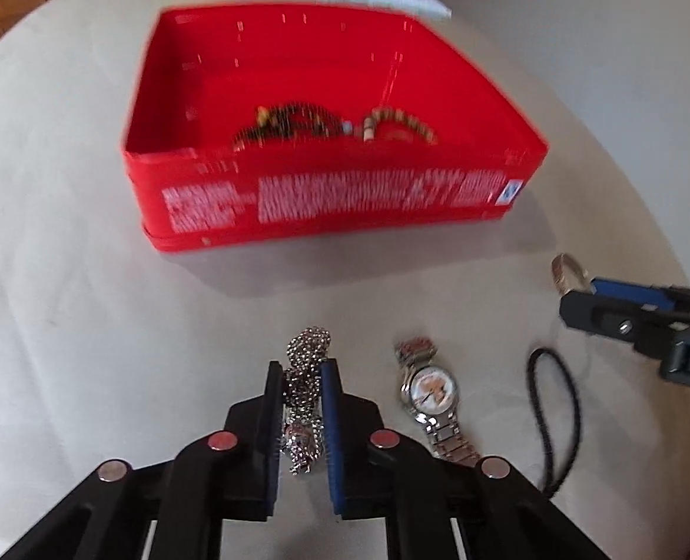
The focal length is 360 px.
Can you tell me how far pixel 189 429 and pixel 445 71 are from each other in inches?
13.20

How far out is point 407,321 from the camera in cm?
18.8

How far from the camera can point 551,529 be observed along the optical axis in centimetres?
5.0

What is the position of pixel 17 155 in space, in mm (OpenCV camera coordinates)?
(-256, -101, 185)

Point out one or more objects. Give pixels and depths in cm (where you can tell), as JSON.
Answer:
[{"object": "silver wristwatch", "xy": [428, 395], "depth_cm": 16.3}, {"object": "black braided cord", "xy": [557, 419]}, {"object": "silver bangle", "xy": [562, 272]}, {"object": "silver chain", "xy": [304, 395]}, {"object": "red box", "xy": [331, 207], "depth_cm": 18.6}]

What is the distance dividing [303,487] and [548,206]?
287 mm

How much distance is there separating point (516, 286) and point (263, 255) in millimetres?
161

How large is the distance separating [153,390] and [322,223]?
0.122 meters

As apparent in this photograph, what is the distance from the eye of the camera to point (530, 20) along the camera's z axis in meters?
0.947

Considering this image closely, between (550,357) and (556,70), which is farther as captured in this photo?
(556,70)

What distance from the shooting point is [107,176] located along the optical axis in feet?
0.635

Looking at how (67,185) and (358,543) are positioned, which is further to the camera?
(67,185)

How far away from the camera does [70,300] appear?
0.148m

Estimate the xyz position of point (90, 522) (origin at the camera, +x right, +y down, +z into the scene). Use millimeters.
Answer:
(-46, 47, 44)

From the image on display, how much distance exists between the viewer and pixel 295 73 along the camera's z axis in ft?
0.985

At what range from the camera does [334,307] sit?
0.600 feet

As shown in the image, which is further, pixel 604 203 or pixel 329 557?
pixel 604 203

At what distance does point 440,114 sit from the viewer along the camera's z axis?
30.5cm
